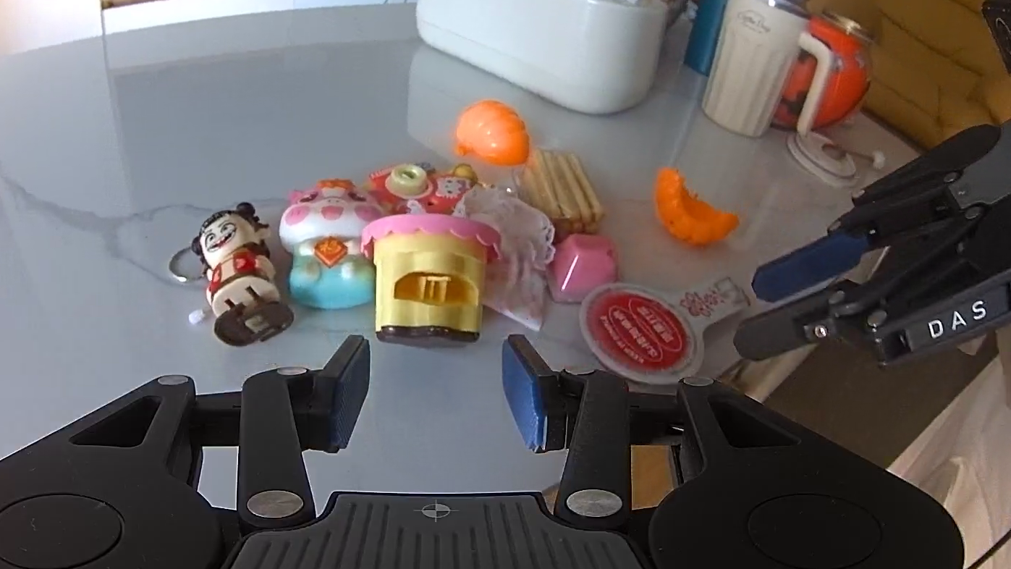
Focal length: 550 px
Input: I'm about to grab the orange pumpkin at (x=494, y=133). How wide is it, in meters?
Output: Somewhere near 0.050 m.
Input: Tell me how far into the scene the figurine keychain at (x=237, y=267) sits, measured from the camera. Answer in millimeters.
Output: Its depth is about 205 mm.
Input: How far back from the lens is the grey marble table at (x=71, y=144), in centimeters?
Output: It's about 31.1 cm away.
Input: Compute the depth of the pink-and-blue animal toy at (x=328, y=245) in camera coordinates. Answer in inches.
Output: 8.7 in, roughly.
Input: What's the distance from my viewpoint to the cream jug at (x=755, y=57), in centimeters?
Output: The depth is 41.9 cm.
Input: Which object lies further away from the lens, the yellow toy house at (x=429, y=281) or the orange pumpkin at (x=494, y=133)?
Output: The orange pumpkin is the more distant one.
